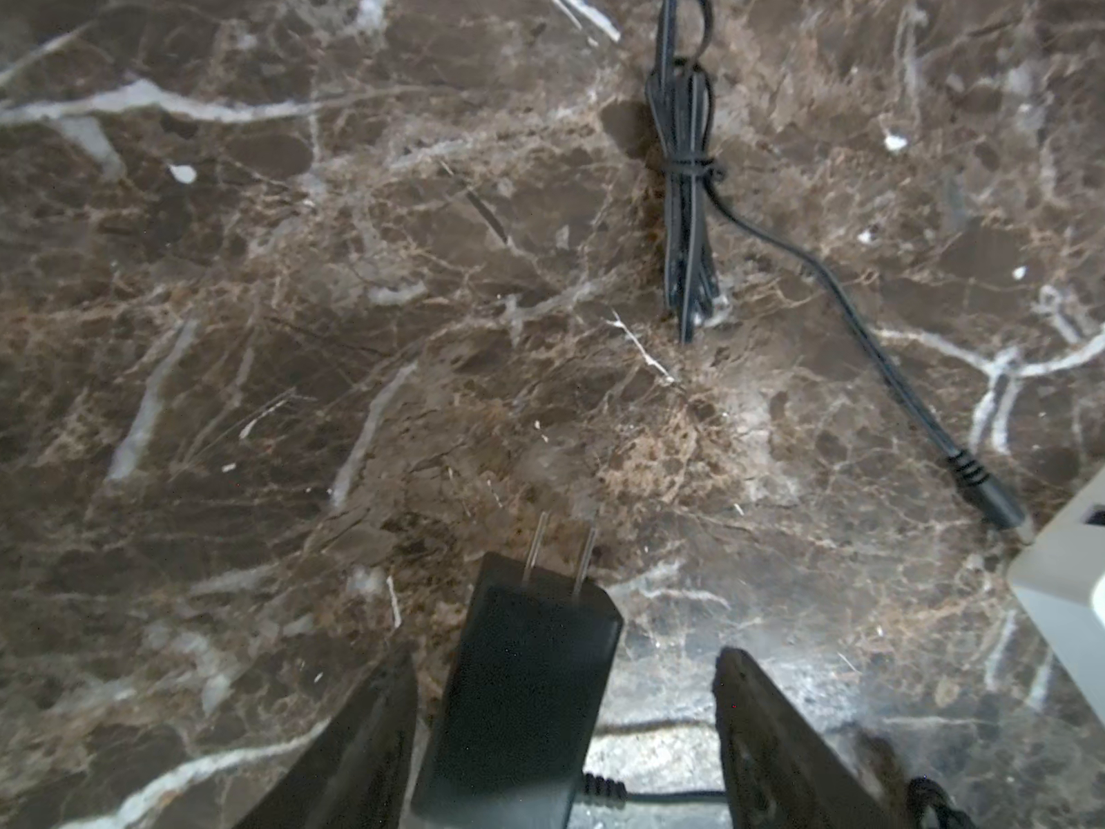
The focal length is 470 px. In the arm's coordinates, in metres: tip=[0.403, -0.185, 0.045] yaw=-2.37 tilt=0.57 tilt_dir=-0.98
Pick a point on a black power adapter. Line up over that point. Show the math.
Black power adapter: at (513, 729)
Where the gripper would land: (555, 660)
Gap right in the picture: about -0.010 m
Gap up in the picture: about -0.014 m
Picture right, in the arm's axes = (cos(yaw), sin(yaw)) = (cos(-2.37), sin(-2.37)) = (-0.717, -0.697)
Picture up, in the arm's axes = (-sin(yaw), cos(yaw)) = (0.697, -0.717)
Move = gap right * picture right + gap up * picture up = -0.010 * (-0.717, -0.697) + (-0.014) * (0.697, -0.717) = (-0.003, 0.017) m
Goal = tip + move = (0.403, -0.185) + (-0.003, 0.017) = (0.400, -0.168) m
Distance to move = sqrt((-0.003)^2 + 0.017^2) = 0.017 m
Lined up to begin with (within 0.02 m)? 0.017 < 0.02, so yes
